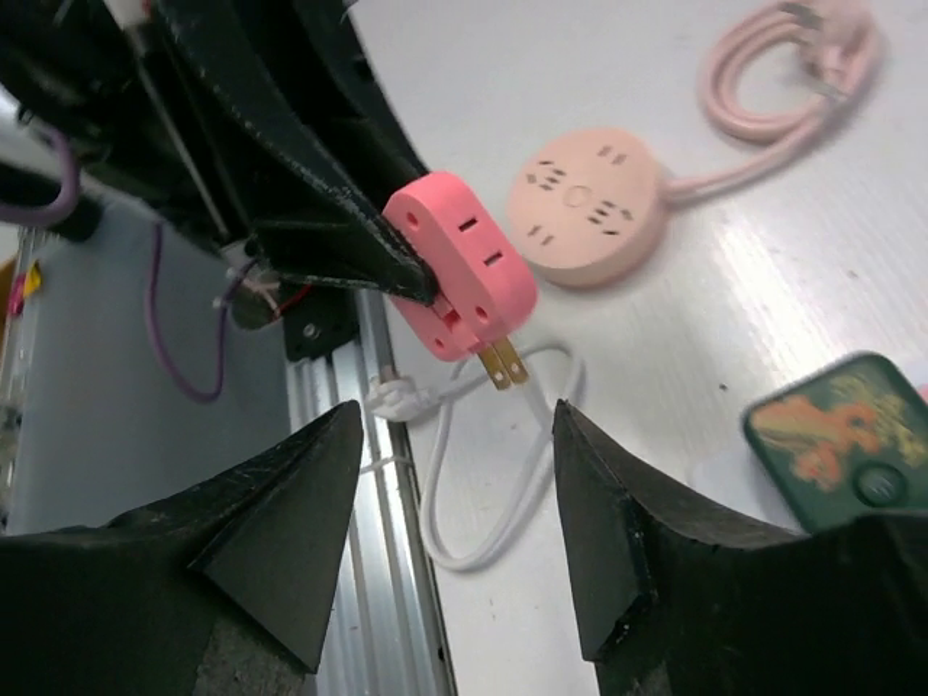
Q: Express the adapter's location in a fingertip-centered frame whose axes match the camera (x right, y down, z forward). Units: mm.
A: (1, -37, 25)
Q: If the gripper had to move its fingertip point to the round pink socket, what x, y, z displacement in mm along the camera axes (x right, y down, z forward) would that be?
A: (75, -106, 201)
